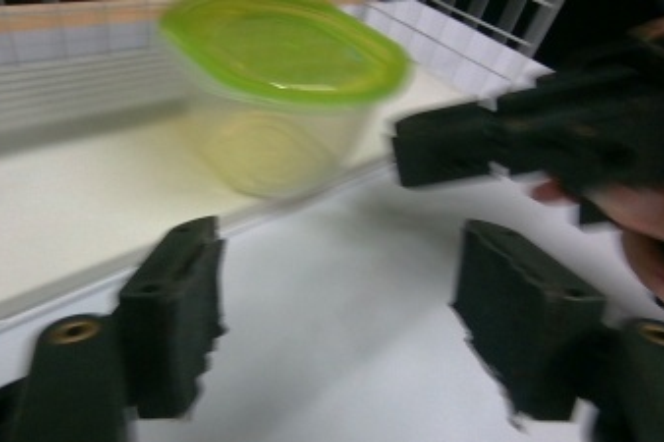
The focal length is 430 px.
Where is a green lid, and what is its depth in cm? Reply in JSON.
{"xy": [287, 52], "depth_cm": 20.9}
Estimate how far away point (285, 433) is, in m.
0.144
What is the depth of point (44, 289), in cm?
15.1
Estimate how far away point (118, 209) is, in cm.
18.1
